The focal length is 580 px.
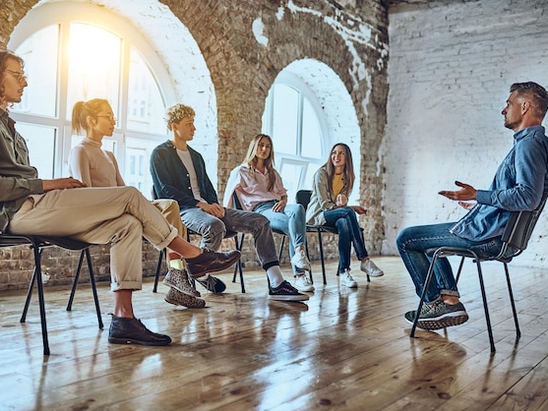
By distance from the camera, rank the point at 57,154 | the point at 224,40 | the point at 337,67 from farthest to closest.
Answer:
the point at 337,67
the point at 224,40
the point at 57,154

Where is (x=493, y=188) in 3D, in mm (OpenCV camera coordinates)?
(1040, -82, 2761)

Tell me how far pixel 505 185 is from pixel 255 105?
3.50m

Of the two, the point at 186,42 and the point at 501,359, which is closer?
the point at 501,359

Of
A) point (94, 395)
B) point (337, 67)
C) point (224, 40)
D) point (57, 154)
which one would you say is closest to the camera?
point (94, 395)

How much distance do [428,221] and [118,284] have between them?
571cm

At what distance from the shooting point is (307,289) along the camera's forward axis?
4039 millimetres

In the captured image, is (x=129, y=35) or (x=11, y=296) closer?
(x=11, y=296)

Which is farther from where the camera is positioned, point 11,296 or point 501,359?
point 11,296

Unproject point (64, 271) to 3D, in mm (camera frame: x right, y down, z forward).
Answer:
(-1539, 488, 4226)

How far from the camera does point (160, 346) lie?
2409 mm

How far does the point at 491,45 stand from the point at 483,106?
0.74m

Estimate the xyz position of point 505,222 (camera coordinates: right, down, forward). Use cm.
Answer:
(103, 8, 259)

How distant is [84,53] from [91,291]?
82.1 inches

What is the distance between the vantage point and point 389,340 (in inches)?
104

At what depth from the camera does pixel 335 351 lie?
2407 mm

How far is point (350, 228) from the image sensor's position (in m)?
4.55

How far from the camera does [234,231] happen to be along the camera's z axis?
3824mm

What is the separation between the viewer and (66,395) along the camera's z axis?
1742 millimetres

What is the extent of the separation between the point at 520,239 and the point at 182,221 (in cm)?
192

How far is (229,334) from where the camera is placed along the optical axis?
266cm

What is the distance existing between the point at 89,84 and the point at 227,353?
3.27 m

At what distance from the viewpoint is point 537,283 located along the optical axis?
5101 mm
